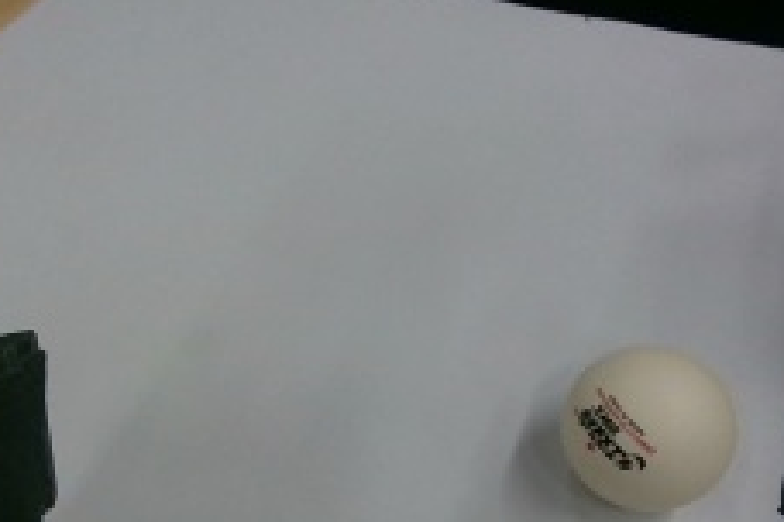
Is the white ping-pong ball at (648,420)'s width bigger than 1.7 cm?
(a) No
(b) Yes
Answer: b
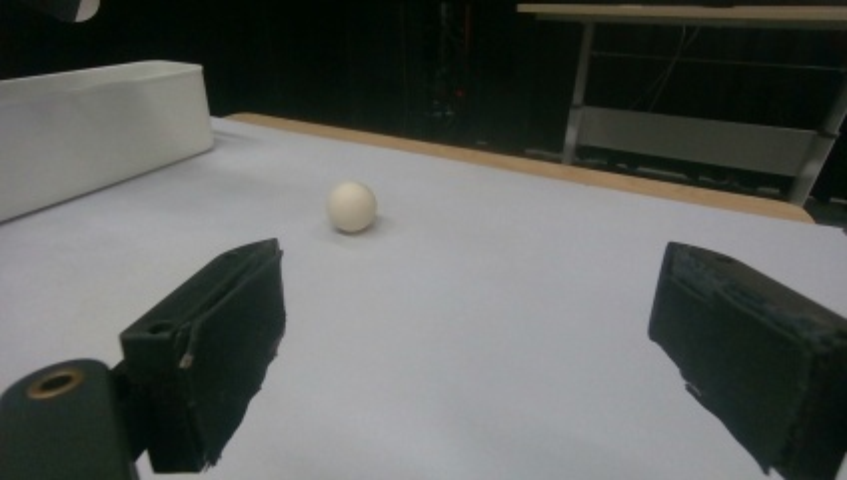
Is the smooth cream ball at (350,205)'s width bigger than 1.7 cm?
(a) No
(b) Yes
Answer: b
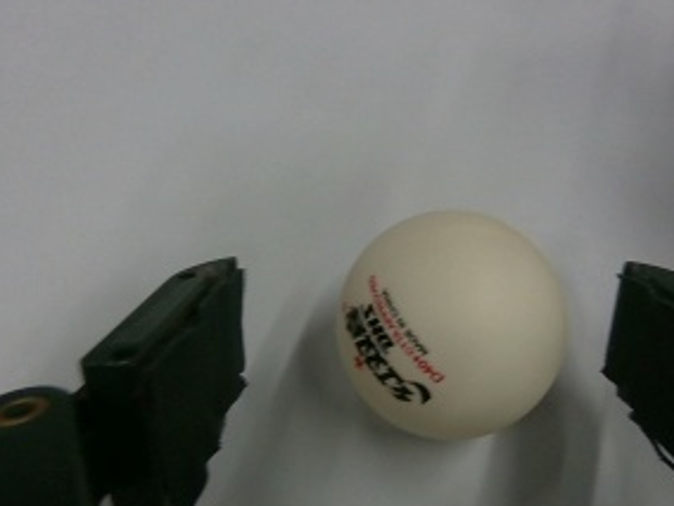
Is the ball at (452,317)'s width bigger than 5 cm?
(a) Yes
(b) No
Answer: b
